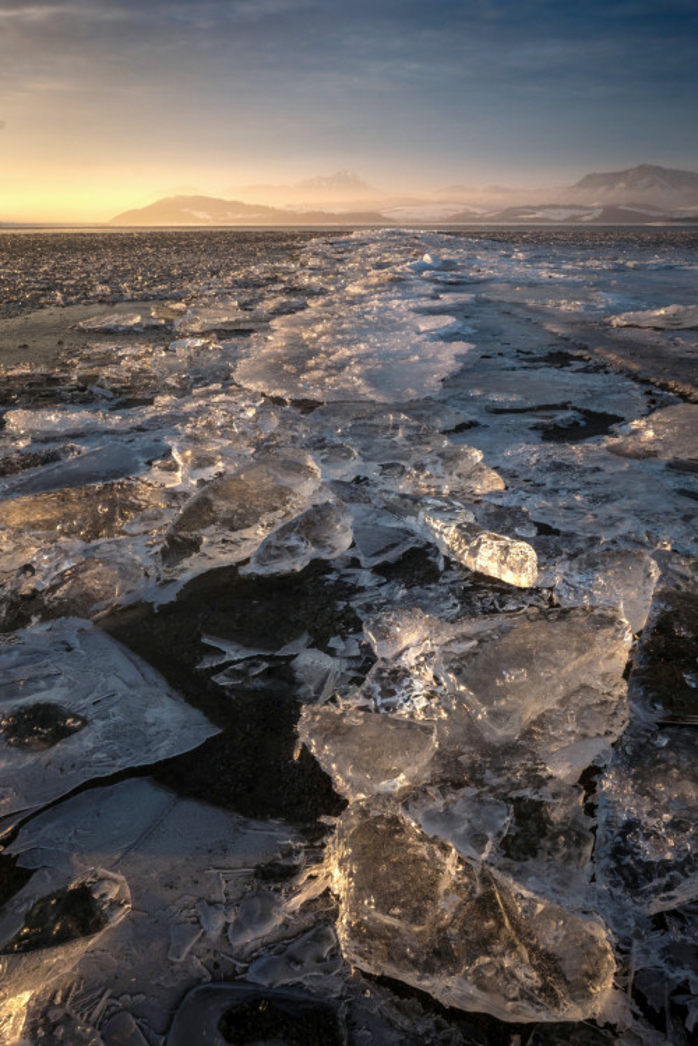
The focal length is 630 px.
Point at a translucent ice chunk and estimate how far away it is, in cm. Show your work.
Location: (461, 928)
Endpoints: (332, 858), (606, 1000)
Size in pixels = sqrt((606 - 332)**2 + (1000 - 858)**2) = 309 px
Real size ~ 38.0 cm
Distance from the camera = focal length * real size / size in pixels = 630 * 38.0 / 309 = 77.5 cm
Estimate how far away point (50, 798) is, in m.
0.98
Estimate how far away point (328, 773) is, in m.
1.00
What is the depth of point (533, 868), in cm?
87.2
